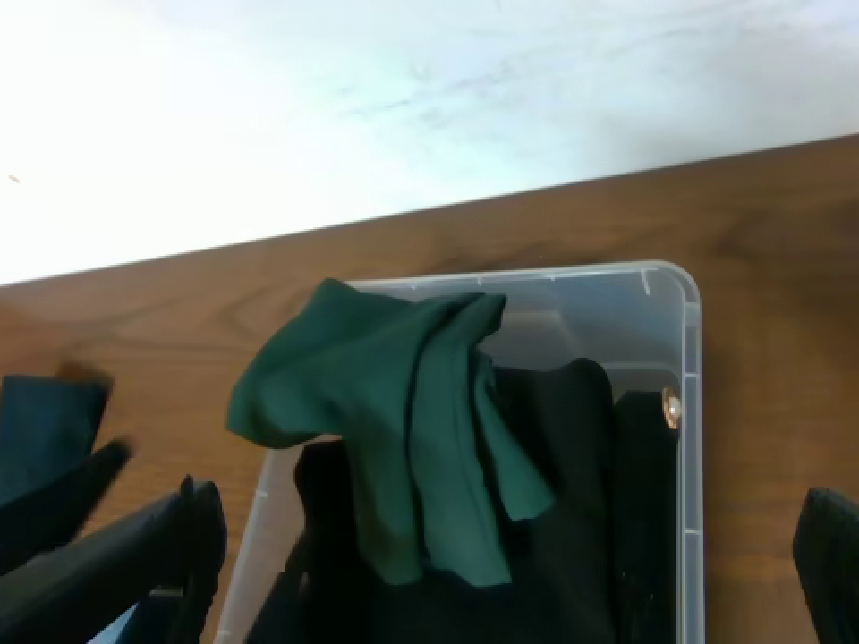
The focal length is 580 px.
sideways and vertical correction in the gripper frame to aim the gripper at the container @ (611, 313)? Go 2.7 in right and 3.5 in down.
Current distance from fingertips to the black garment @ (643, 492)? Around 9.4 in, I'd say.
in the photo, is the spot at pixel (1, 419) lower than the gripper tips No.
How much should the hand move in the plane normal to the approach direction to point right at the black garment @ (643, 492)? You'd move 2.8 in right and 5.7 in down.
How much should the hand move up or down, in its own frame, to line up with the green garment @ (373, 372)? Shift 4.0 in down.
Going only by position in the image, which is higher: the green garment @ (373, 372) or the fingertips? The green garment @ (373, 372) is higher in the image.
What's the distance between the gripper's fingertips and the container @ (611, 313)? 12.3 in.
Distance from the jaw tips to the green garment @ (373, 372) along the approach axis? 9.0 in along the approach axis.
